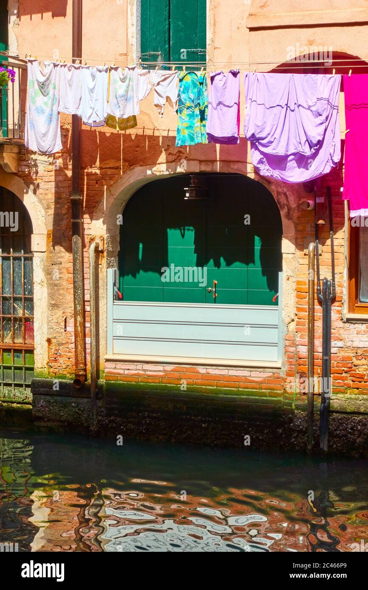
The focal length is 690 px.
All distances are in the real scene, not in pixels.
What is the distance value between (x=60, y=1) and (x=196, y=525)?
7190 mm

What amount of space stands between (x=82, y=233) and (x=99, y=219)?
34 centimetres

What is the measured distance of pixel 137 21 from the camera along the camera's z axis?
369 inches

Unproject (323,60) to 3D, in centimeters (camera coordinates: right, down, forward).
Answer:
(174, -293, 860)

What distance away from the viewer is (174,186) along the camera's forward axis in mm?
9891

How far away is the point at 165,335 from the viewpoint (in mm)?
9570

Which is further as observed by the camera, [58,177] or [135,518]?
[58,177]

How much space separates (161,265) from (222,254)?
0.92 meters

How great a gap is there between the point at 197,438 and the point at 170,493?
1723 millimetres

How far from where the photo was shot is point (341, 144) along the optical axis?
28.0 ft

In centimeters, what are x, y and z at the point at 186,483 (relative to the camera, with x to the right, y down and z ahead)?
(3, 217, 793)

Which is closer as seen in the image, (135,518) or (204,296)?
(135,518)

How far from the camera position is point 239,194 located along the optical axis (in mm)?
9633

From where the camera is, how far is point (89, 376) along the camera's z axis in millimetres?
9812

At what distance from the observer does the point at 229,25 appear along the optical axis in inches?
352

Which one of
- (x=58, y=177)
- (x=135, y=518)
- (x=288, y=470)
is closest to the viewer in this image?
(x=135, y=518)

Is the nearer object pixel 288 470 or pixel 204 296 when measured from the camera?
pixel 288 470

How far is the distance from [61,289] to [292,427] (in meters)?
3.77

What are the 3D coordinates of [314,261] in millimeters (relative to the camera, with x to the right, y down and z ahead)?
(1643, -426, 8703)

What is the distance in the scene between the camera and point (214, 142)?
336 inches

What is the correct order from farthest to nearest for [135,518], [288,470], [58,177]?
1. [58,177]
2. [288,470]
3. [135,518]

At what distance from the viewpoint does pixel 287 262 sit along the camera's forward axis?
29.3ft

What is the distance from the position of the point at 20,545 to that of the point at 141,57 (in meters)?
6.42
